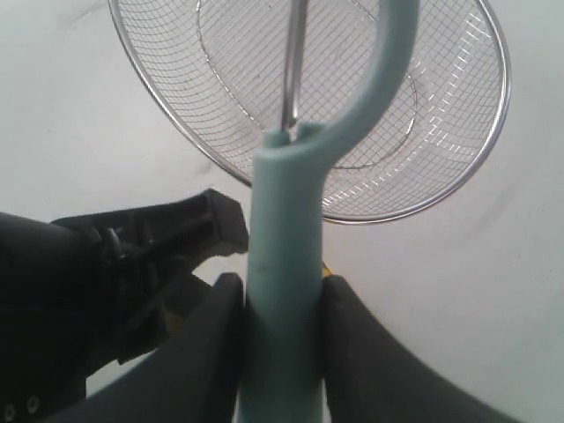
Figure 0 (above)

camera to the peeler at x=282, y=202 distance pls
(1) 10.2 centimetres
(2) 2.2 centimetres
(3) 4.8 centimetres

(1) 10.2 centimetres

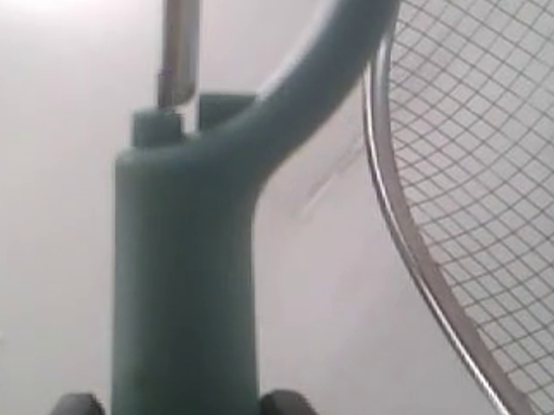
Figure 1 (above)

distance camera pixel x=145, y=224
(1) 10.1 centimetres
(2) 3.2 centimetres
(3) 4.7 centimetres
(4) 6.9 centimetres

(1) 10.1 centimetres

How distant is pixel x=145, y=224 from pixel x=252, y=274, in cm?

1.7 centimetres

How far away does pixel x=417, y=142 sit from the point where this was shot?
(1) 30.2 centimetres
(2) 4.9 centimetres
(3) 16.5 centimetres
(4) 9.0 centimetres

(1) 30.2 centimetres

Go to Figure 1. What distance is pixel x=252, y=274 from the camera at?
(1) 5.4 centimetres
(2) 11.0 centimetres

(2) 11.0 centimetres

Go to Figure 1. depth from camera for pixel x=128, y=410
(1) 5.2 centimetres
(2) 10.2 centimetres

(2) 10.2 centimetres

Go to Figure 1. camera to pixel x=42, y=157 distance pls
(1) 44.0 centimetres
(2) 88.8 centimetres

(1) 44.0 centimetres

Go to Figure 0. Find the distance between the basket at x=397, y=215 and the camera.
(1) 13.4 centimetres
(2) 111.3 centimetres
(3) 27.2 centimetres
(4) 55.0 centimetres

(3) 27.2 centimetres

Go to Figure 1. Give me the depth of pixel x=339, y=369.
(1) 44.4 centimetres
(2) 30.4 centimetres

(2) 30.4 centimetres

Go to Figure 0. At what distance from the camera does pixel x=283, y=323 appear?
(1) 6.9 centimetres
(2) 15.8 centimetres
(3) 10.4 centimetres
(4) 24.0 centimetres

(3) 10.4 centimetres

